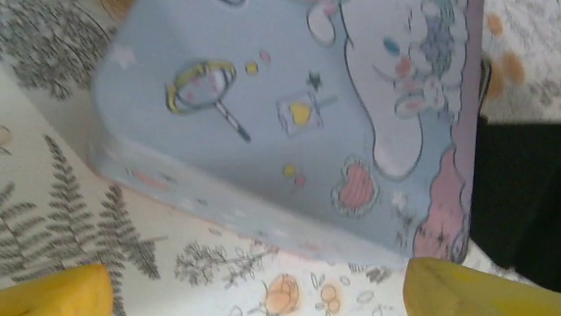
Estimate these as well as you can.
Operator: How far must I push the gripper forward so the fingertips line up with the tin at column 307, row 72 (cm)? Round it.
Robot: 5 centimetres
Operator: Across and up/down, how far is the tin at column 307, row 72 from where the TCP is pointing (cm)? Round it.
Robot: 2 centimetres to the right, then 4 centimetres up
